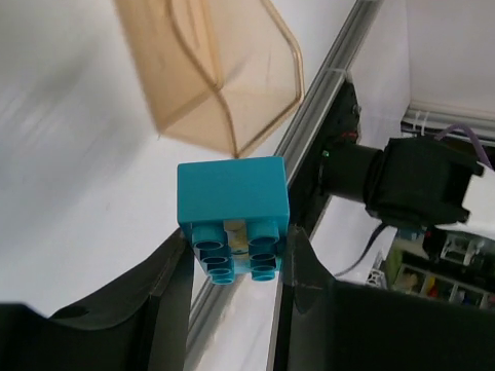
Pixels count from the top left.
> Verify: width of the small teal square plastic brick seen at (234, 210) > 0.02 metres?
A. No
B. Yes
B
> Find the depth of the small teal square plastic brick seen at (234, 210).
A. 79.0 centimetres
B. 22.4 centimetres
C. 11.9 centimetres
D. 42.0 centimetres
C
